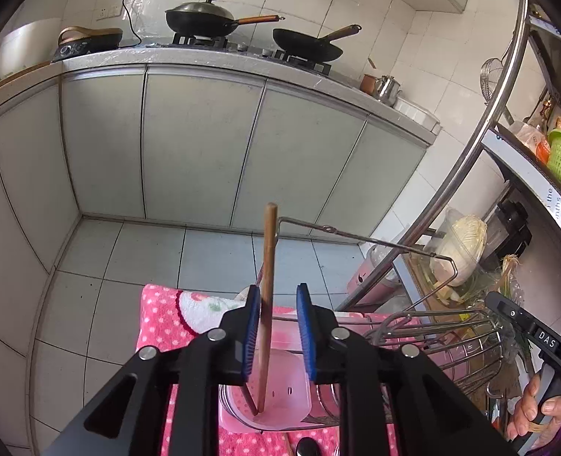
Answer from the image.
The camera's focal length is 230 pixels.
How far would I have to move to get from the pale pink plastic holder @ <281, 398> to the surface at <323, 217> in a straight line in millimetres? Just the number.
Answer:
1000
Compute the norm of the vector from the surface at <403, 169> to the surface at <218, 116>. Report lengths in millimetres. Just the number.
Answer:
825
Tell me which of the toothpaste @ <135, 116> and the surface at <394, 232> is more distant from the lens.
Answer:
no toothpaste in view
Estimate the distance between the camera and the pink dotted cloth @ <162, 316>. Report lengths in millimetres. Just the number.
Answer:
268
